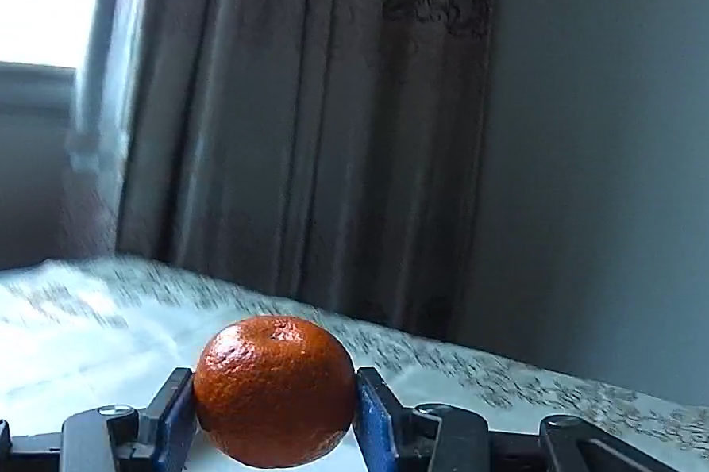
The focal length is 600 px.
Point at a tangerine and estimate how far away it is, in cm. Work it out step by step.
Pixel: (272, 382)
Edge pixels: (194, 391), (355, 391)
Span in the image = 355 − 194 = 161 px
Actual span ≈ 3.4 cm
Distance from the camera = focal length × actual span / span in the image = 600 × 3.4 / 161 = 12.7 cm
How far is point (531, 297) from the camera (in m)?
1.248
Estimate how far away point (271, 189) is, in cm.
105.2
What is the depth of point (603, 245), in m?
1.105
